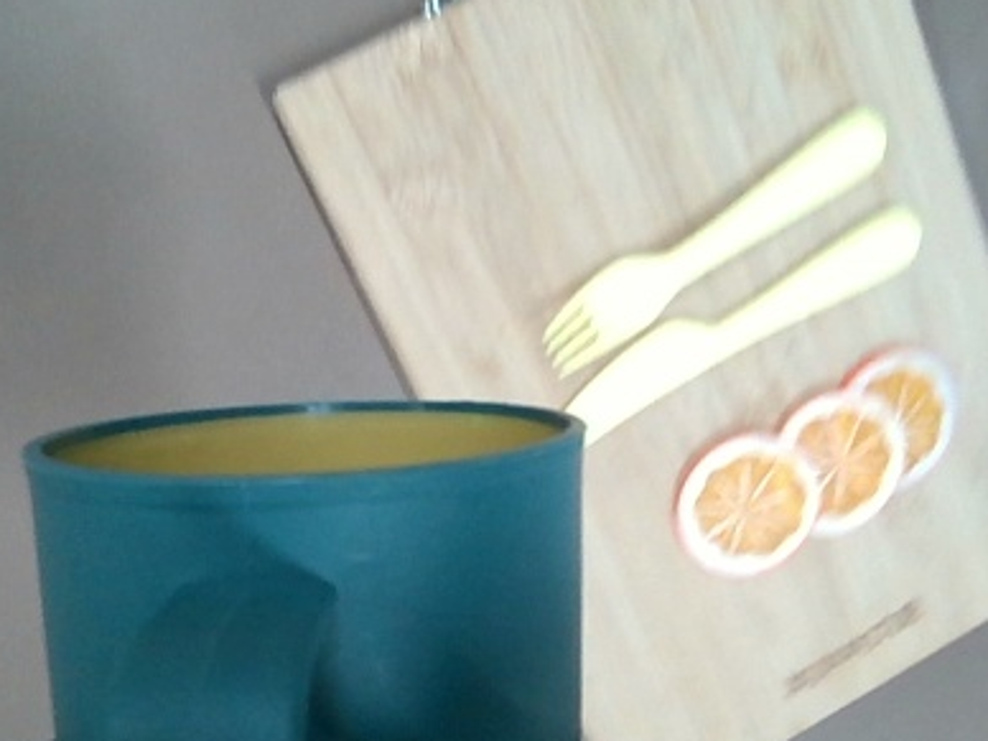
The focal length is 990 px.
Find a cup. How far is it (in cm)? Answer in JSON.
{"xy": [314, 660], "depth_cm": 10.5}
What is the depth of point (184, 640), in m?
0.099
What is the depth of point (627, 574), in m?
0.389
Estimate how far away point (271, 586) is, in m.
0.103
